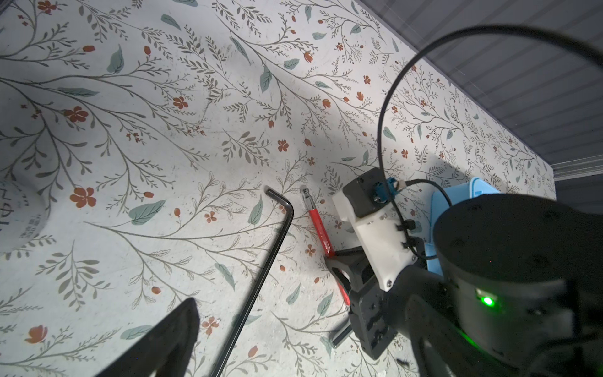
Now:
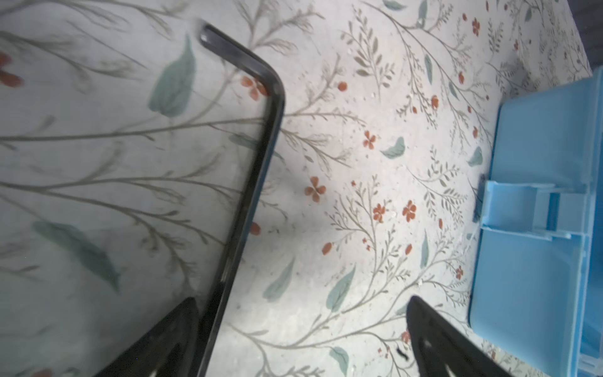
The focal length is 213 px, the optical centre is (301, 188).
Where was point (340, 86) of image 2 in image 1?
[321, 201]
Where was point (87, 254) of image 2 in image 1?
[227, 275]
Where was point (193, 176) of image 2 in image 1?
[260, 246]
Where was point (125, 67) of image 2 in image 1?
[242, 209]
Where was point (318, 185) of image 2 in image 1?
[312, 248]
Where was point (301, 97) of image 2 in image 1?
[303, 209]
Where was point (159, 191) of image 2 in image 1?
[249, 252]
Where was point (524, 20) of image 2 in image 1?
[446, 138]
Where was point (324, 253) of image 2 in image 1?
[315, 282]
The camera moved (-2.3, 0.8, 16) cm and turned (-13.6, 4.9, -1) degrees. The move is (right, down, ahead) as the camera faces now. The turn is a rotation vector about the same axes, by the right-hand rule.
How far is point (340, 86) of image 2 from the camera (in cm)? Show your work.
In image 1: (321, 201)
Lens distortion: small, but non-square pixels can throw off triangulation
Depth by eye ≈ 13.6 cm
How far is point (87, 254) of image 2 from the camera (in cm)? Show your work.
In image 1: (227, 275)
Lens distortion: small
With the camera's turn undone = (227, 275) rotated by (13.6, -4.9, 1) degrees = (210, 221)
Parallax in x = 210 - 87 = 123 px
Pixels from centre = 210 - 301 = -91 px
Depth = (focal length × move right - pixels from centre × move ahead) / parallax = (213 × (-2.3) - (-91) × 16) / 123 = (-489.9 - (-1456)) / 123 = 966.1 / 123 = 7.9 cm
